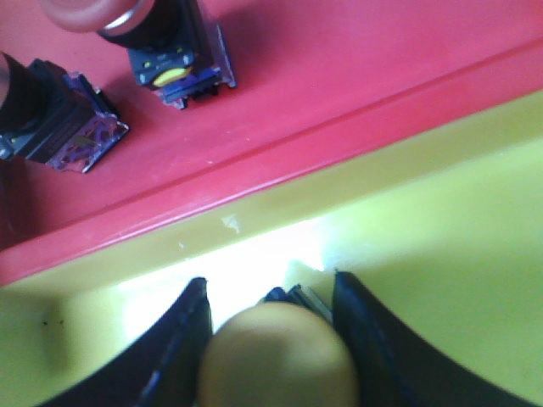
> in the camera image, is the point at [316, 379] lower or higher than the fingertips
Lower.
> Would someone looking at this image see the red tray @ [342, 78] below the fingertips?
No.
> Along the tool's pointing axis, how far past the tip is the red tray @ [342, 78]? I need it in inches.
3.3 in.
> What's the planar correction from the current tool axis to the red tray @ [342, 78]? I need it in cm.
2.7 cm right; 5.4 cm up.
